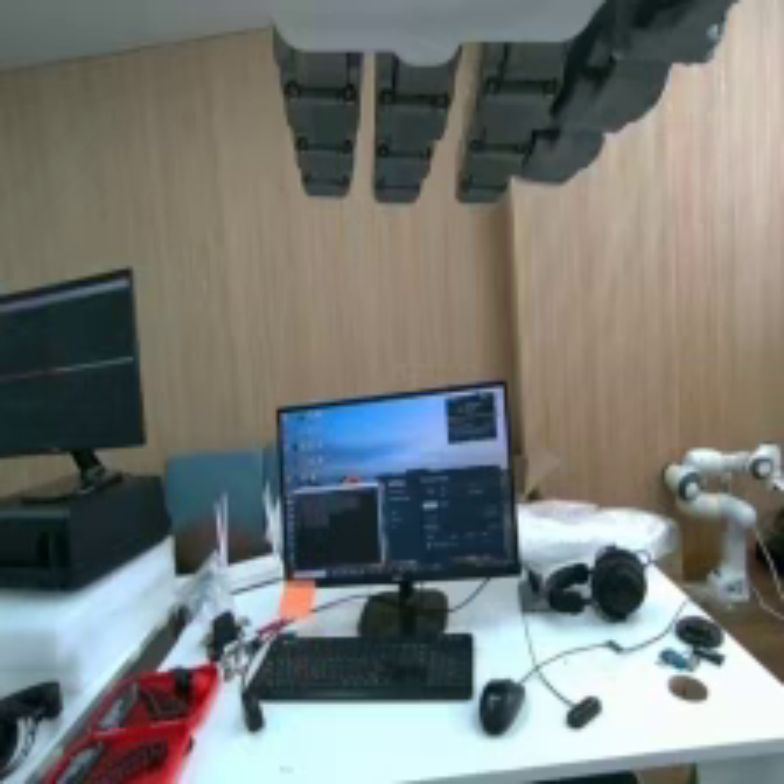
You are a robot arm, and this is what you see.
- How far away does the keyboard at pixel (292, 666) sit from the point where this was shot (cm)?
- 98.3 centimetres
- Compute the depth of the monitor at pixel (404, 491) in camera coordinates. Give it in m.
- 1.098 metres
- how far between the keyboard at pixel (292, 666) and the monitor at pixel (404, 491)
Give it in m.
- 0.363 metres
